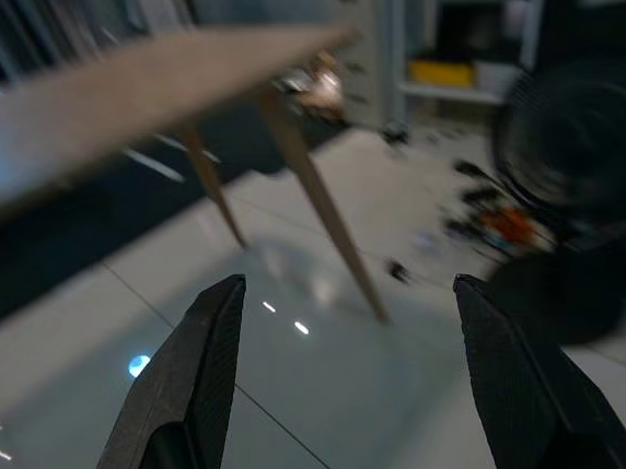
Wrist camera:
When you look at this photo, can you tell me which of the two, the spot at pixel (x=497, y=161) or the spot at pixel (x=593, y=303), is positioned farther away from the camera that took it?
the spot at pixel (x=593, y=303)

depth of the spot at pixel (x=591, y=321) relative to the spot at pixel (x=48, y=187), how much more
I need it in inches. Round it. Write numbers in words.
eighteen inches

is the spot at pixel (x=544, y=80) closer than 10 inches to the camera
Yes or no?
no

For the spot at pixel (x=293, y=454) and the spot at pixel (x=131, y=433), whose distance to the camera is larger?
the spot at pixel (x=293, y=454)

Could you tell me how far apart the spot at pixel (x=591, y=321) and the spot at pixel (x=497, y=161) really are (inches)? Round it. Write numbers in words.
sixteen inches

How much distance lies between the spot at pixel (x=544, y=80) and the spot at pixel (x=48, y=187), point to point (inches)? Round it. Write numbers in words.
thirty-one inches

